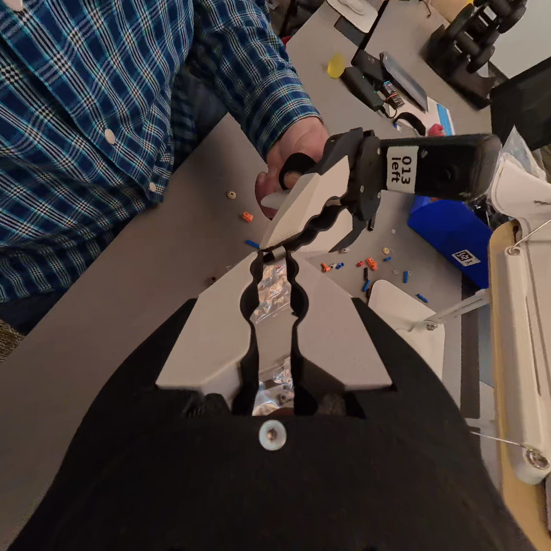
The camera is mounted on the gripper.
1. in the picture how much farther away pixel 294,314 is than pixel 285,147
around 9.3 cm
2. which one is more distant pixel 173,261 or pixel 547,477
pixel 173,261
3. depth from camera for pixel 168,136
around 27.2 cm
4. What's the distance between pixel 168,136 and pixel 294,314?
around 27.2 cm
5. How far does pixel 285,147 sit from pixel 39,318?
around 34.8 cm
